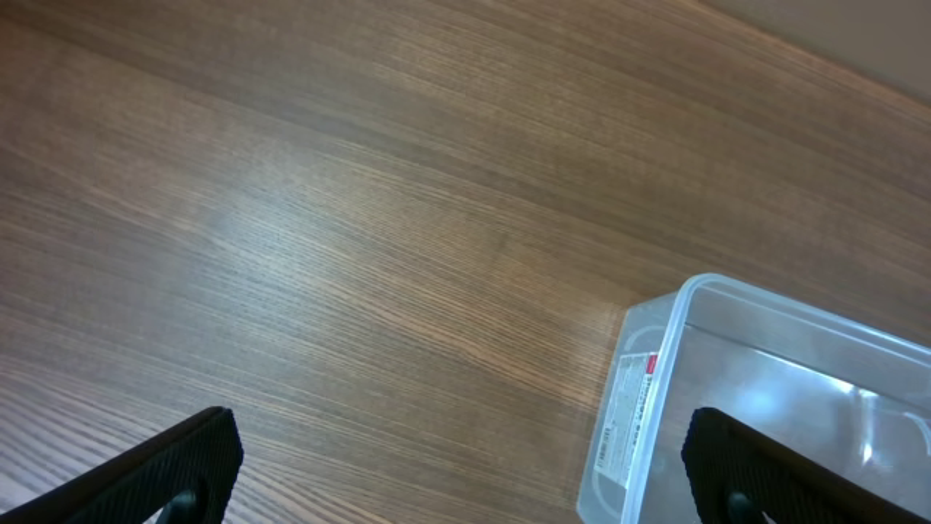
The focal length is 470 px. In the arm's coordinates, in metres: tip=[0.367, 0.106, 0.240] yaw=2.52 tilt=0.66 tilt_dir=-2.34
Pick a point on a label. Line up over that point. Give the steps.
Label: at (634, 364)
Spot straight below the gripper: (426, 377)
Gap right in the picture ≈ 0.139 m
Gap up in the picture ≈ 0.011 m
Picture right, in the arm's axes = (cos(yaw), sin(yaw)) = (cos(2.52), sin(2.52)) = (-0.813, 0.582)
Picture up, in the arm's axes = (-sin(yaw), cos(yaw)) = (-0.582, -0.813)
Move = gap right × picture right + gap up × picture up = 0.139 × (-0.813, 0.582) + 0.011 × (-0.582, -0.813) = (-0.119, 0.072) m
Target = tip + move = (0.367, 0.106) + (-0.119, 0.072) = (0.248, 0.178) m
Distance to move = √((-0.119)² + 0.072²) = 0.139 m
Already lined up (within 0.02 m)? 0.139 ≥ 0.02, so no
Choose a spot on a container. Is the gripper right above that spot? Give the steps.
Container: at (729, 348)
Spot straight below the gripper: (426, 377)
Gap right in the picture ≈ 0.242 m
Gap up in the picture ≈ 0.023 m
Picture right, in the arm's axes = (cos(yaw), sin(yaw)) = (cos(2.52), sin(2.52)) = (-0.813, 0.582)
Picture up, in the arm's axes = (-sin(yaw), cos(yaw)) = (-0.582, -0.813)
Move = gap right × picture right + gap up × picture up = 0.242 × (-0.813, 0.582) + 0.023 × (-0.582, -0.813) = (-0.210, 0.122) m
Target = tip + move = (0.367, 0.106) + (-0.210, 0.122) = (0.157, 0.228) m
Distance to move = √((-0.210)² + 0.122²) = 0.243 m
Lined up (within 0.02 m)? 0.243 ≥ 0.02, so no
